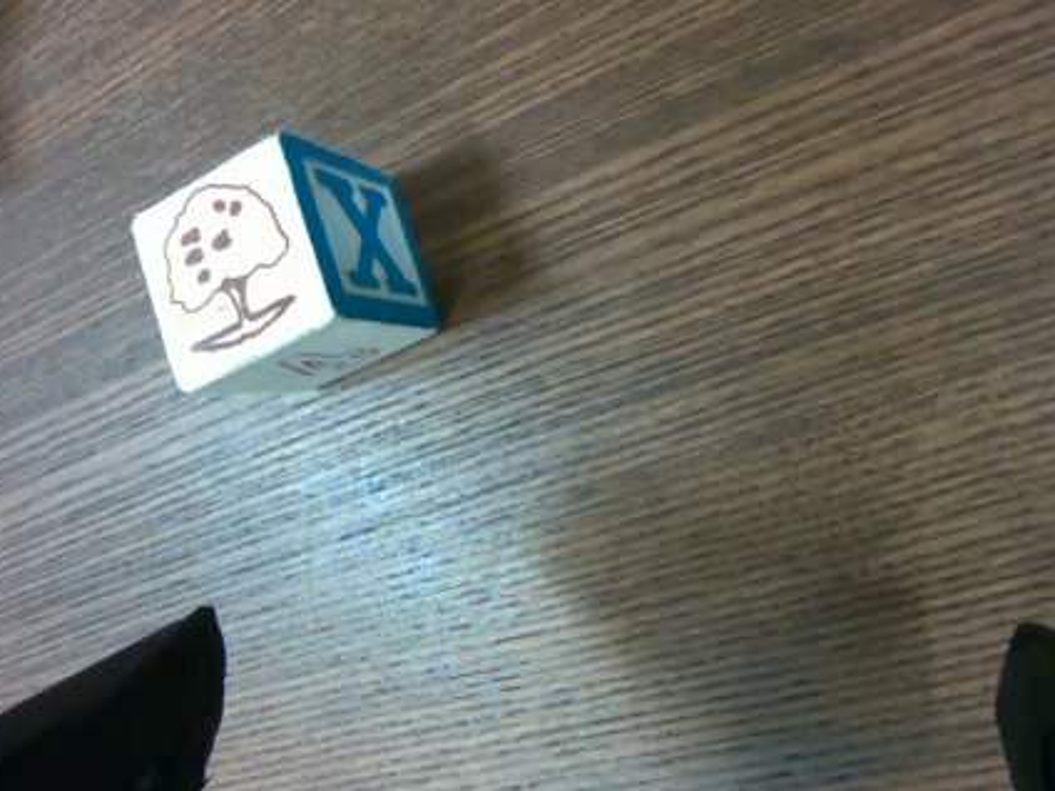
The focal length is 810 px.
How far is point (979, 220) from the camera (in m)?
0.115
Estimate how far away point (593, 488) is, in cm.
13.2
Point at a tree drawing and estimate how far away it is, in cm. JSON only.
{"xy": [225, 240], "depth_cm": 11.8}
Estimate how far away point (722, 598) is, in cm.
12.5
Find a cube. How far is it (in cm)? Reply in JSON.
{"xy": [279, 257], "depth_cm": 11.5}
